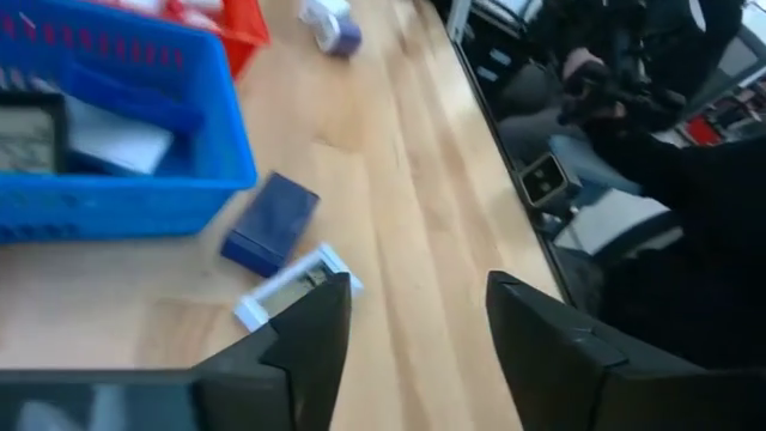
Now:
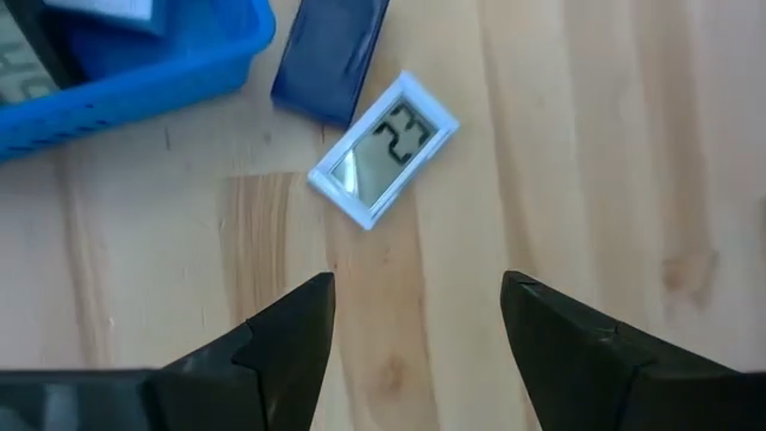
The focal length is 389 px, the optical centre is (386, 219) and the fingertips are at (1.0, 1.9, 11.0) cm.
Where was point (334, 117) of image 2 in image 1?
[269, 265]
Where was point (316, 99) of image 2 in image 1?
[260, 247]
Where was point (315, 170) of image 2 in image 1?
[248, 298]
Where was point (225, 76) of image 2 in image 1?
[197, 211]
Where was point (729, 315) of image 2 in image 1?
out of view
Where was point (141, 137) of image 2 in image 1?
[100, 256]
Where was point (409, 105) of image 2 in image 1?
[326, 266]
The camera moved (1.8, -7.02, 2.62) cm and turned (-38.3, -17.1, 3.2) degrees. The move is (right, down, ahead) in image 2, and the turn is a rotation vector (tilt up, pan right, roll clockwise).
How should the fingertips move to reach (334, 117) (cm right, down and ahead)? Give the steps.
Match in image 1: (269, 265)
Lens distortion: small
Corrected for the turn = (269, 265) rotated by (38.3, 17.1, -3.2) degrees = (379, -13)
Disparity in y = -13 - 117 = -130 px
Pixels from centre = -13 - 219 = -232 px
Depth = (focal length * move down - pixels from centre * move ahead) / disparity = (389 * (-7.02) - (-232) * 2.62) / (-130) = (-2730.78 - (-607.84)) / (-130) = -2122.94 / (-130) = 16.3 cm
Right of the camera = (x - centre x) * depth / focal length = (334 - 386) * 16.3 / 389 = -2.2 cm
Down from the camera = (y - centre y) * depth / focal length = (117 - 219) * 16.3 / 389 = -4.3 cm
From the fingertips = (right, down, depth) - fingertips = (-2.2, -4.3, 16.3) - (1.0, 1.9, 11.0) = (-3.2, -6.2, 5.3) cm
Would the fingertips close on that exact spot? no
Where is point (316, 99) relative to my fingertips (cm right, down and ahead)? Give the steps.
Match in image 1: (260, 247)
Lens distortion: small
Corrected for the turn = (260, 247) rotated by (38.3, 17.1, -3.2) degrees = (366, -35)
Disparity in y = -35 - 99 = -134 px
Pixels from centre = -35 - 219 = -254 px
Depth = (focal length * move down - pixels from centre * move ahead) / disparity = (389 * (-7.02) - (-254) * 2.62) / (-134) = (-2730.78 - (-665.48)) / (-134) = -2065.3 / (-134) = 15.4 cm
Right of the camera = (x - centre x) * depth / focal length = (316 - 386) * 15.4 / 389 = -2.8 cm
Down from the camera = (y - centre y) * depth / focal length = (99 - 219) * 15.4 / 389 = -4.8 cm
From the fingertips = (right, down, depth) - fingertips = (-2.8, -4.8, 15.4) - (1.0, 1.9, 11.0) = (-3.8, -6.7, 4.4) cm
Would the fingertips close on that exact spot? no
